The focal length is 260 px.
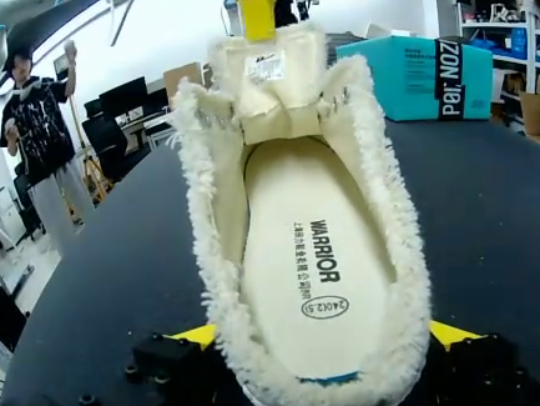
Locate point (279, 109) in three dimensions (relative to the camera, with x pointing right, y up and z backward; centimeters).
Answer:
(0.5, 5.9, -15.8)

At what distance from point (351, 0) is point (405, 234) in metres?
3.750

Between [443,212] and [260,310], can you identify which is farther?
[443,212]

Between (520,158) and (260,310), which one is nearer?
(260,310)

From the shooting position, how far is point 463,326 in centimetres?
8.4

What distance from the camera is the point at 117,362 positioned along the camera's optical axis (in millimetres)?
108

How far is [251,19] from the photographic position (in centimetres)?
15.3

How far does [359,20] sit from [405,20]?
0.683 metres

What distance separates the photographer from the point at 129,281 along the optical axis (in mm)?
168

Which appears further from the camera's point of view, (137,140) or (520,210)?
(137,140)

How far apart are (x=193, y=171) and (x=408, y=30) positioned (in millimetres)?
3957

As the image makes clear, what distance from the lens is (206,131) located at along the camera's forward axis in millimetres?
105

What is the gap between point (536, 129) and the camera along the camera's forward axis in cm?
83.2

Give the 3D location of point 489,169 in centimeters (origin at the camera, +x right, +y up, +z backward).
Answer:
(22.2, 4.1, -19.9)

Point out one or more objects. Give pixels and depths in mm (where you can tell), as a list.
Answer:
- shoe [312,230]
- cream insole [312,267]: 99 mm

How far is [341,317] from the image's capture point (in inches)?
3.00

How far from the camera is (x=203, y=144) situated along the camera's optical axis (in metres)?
0.098

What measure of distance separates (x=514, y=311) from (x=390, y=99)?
0.374 meters
